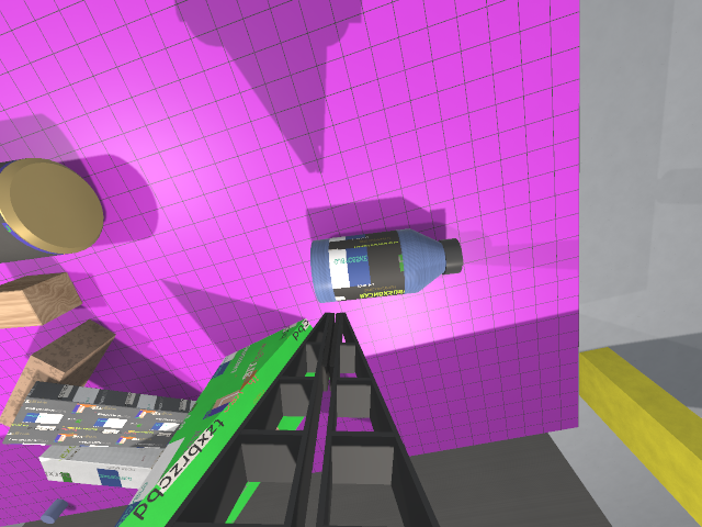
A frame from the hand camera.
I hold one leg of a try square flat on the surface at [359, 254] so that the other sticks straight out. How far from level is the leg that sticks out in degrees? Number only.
47
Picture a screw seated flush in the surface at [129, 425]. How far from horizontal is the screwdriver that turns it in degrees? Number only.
66
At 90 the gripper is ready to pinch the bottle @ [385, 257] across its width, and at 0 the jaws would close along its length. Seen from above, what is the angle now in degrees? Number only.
8
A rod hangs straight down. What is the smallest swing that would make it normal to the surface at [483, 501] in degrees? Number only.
90
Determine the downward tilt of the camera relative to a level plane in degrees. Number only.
69
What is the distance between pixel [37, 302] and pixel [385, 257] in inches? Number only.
12.5
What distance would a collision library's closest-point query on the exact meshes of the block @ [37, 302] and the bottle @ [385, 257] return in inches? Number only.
10.1
